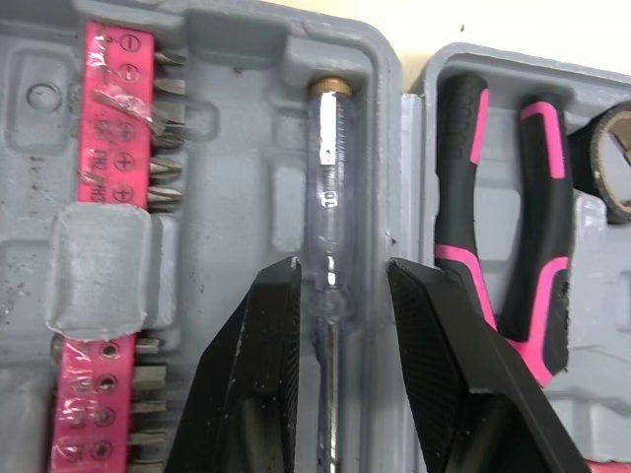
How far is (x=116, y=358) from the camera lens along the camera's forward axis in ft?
0.297

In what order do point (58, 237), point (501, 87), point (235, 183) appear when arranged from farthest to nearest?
point (501, 87) > point (235, 183) > point (58, 237)

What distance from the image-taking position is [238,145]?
111mm

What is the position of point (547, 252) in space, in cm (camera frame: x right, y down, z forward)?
(7.8, 0.5, 12.8)

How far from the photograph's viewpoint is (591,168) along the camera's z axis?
5.44 inches

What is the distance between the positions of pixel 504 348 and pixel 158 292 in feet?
0.252

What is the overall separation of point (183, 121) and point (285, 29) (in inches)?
1.48

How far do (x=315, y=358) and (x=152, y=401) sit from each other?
4.3 centimetres

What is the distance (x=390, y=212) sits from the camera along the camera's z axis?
0.109 meters

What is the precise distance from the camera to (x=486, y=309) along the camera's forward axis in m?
0.117

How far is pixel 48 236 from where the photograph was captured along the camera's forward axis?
0.330 ft

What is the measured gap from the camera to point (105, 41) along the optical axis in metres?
0.095

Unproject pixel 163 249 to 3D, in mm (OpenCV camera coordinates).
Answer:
(-38, 3, 95)

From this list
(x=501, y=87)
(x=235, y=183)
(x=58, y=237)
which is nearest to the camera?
(x=58, y=237)

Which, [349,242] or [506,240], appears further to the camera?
[506,240]

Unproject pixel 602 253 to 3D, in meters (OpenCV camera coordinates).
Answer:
(0.105, 0.005, 0.138)

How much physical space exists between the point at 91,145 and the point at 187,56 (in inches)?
1.49

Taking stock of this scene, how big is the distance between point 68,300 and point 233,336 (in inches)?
1.88

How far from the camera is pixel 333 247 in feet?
0.368

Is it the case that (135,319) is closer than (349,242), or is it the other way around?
(135,319)

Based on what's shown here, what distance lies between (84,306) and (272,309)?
0.160ft

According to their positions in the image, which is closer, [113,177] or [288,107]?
[113,177]

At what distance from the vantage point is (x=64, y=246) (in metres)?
0.089
